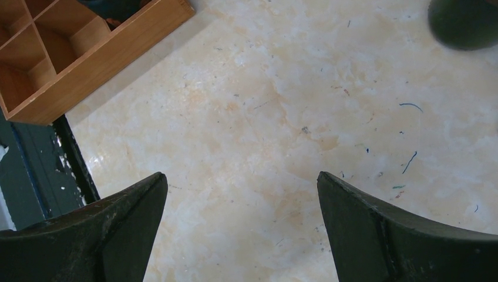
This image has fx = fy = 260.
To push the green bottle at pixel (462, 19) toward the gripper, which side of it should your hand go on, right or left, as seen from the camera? right
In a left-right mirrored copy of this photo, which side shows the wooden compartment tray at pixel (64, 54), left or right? right
